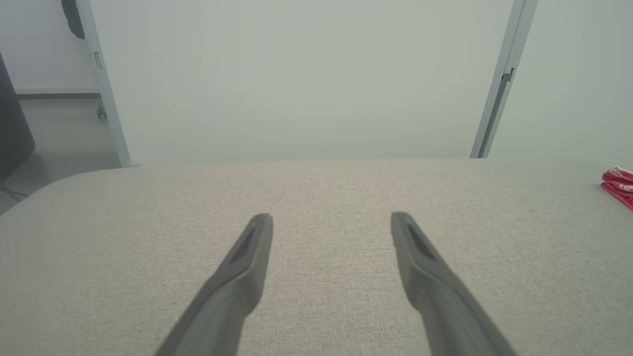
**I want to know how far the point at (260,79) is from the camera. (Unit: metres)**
about 0.697 m

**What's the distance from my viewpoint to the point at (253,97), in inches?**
about 28.2 in

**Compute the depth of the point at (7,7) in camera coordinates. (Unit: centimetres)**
about 185.4 cm

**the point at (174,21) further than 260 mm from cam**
yes

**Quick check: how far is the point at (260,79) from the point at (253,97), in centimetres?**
about 4.5 cm

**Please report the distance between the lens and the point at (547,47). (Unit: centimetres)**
about 72.8 cm

